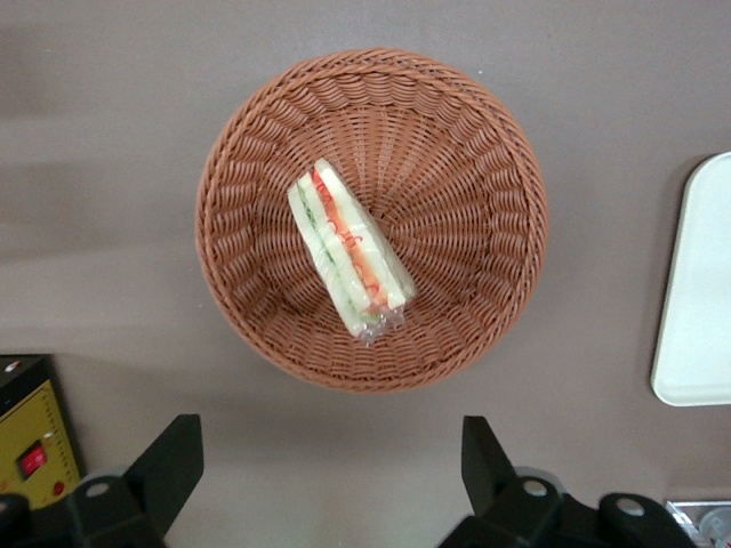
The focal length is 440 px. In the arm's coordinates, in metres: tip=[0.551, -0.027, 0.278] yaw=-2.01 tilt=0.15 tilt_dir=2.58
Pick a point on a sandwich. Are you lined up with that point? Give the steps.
Sandwich: at (348, 258)
Spot straight below the gripper: (354, 284)
Offset right in the picture ≈ -0.005 m
Offset up in the picture ≈ 0.014 m
Picture right, in the arm's axes = (cos(yaw), sin(yaw)) = (cos(-2.01), sin(-2.01)) = (-0.425, -0.905)
Picture up, in the arm's axes = (-sin(yaw), cos(yaw)) = (0.905, -0.425)
Move = offset right × picture right + offset up × picture up = -0.005 × (-0.425, -0.905) + 0.014 × (0.905, -0.425) = (0.015, -0.001) m
Target = tip + move = (0.551, -0.027) + (0.015, -0.001) = (0.566, -0.028) m
Distance to move = √(0.015² + (-0.001)²) = 0.015 m
Lined up (within 0.02 m)? 0.015 < 0.02, so yes
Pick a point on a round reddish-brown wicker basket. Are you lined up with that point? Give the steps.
Round reddish-brown wicker basket: at (480, 172)
Spot straight below the gripper: (354, 284)
Offset right in the picture ≈ 0.108 m
Offset up in the picture ≈ 0.069 m
Picture right, in the arm's axes = (cos(yaw), sin(yaw)) = (cos(-2.01), sin(-2.01)) = (-0.425, -0.905)
Picture up, in the arm's axes = (-sin(yaw), cos(yaw)) = (0.905, -0.425)
Move = offset right × picture right + offset up × picture up = 0.108 × (-0.425, -0.905) + 0.069 × (0.905, -0.425) = (0.017, -0.127) m
Target = tip + move = (0.551, -0.027) + (0.017, -0.127) = (0.568, -0.154) m
Distance to move = √(0.017² + (-0.127)²) = 0.128 m
Lined up (within 0.02 m)? 0.128 ≥ 0.02, so no
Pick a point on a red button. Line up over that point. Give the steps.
Red button: at (35, 451)
Spot straight below the gripper: (354, 284)
Offset right in the picture ≈ -0.325 m
Offset up in the picture ≈ -0.196 m
Picture right, in the arm's axes = (cos(yaw), sin(yaw)) = (cos(-2.01), sin(-2.01)) = (-0.425, -0.905)
Picture up, in the arm's axes = (-sin(yaw), cos(yaw)) = (0.905, -0.425)
Move = offset right × picture right + offset up × picture up = -0.325 × (-0.425, -0.905) + (-0.196) × (0.905, -0.425) = (-0.039, 0.377) m
Target = tip + move = (0.551, -0.027) + (-0.039, 0.377) = (0.512, 0.350) m
Distance to move = √((-0.039)² + 0.377²) = 0.379 m
Already lined up (within 0.02 m)? 0.379 ≥ 0.02, so no
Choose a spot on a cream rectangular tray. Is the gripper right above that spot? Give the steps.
Cream rectangular tray: at (698, 297)
Spot straight below the gripper: (354, 284)
Offset right in the picture ≈ 0.338 m
Offset up in the picture ≈ -0.054 m
Picture right, in the arm's axes = (cos(yaw), sin(yaw)) = (cos(-2.01), sin(-2.01)) = (-0.425, -0.905)
Picture up, in the arm's axes = (-sin(yaw), cos(yaw)) = (0.905, -0.425)
Move = offset right × picture right + offset up × picture up = 0.338 × (-0.425, -0.905) + (-0.054) × (0.905, -0.425) = (-0.193, -0.283) m
Target = tip + move = (0.551, -0.027) + (-0.193, -0.283) = (0.358, -0.310) m
Distance to move = √((-0.193)² + (-0.283)²) = 0.343 m
Lined up (within 0.02 m)? 0.343 ≥ 0.02, so no
